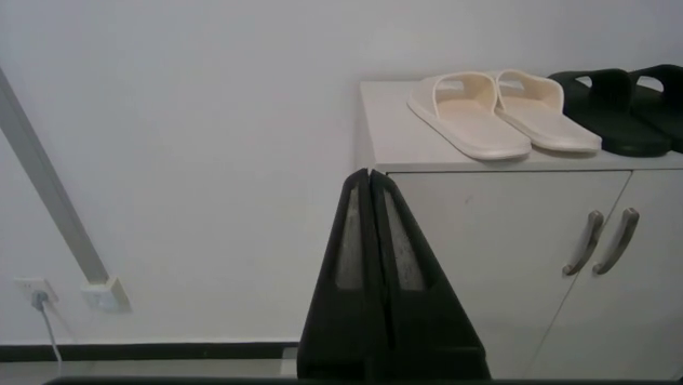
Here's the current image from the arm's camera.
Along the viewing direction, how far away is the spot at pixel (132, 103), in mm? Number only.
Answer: 428
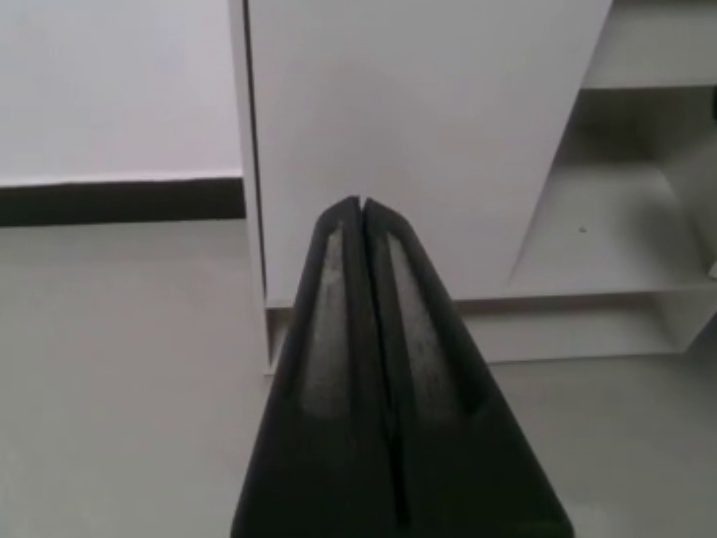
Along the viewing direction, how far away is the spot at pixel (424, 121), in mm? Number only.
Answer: 359
